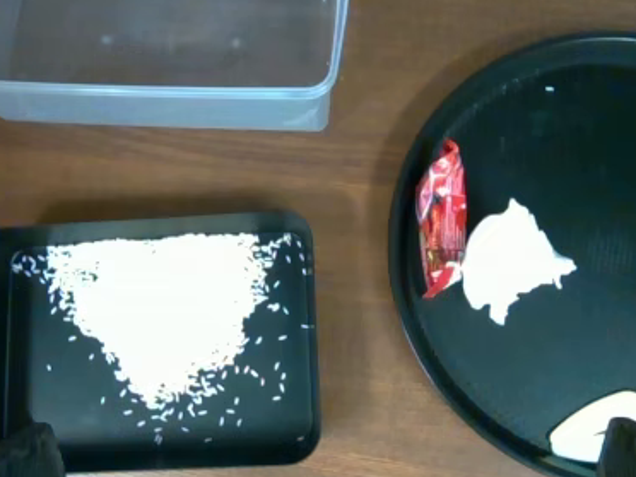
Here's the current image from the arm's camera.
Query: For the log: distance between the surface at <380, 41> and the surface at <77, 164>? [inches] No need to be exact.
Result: About 11 inches
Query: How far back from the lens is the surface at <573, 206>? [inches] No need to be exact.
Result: About 18 inches
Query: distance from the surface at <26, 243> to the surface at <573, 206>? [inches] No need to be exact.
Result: About 18 inches
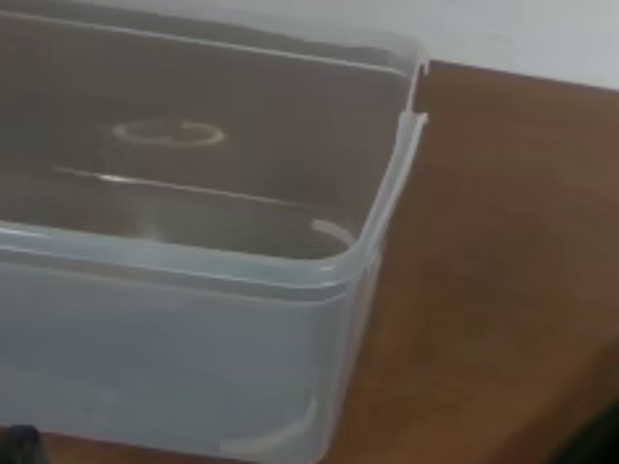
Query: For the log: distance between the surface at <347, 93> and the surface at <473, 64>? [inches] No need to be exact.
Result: About 10 inches
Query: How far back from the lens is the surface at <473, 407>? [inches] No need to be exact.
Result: About 13 inches
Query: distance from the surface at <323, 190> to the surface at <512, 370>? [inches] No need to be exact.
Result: About 5 inches
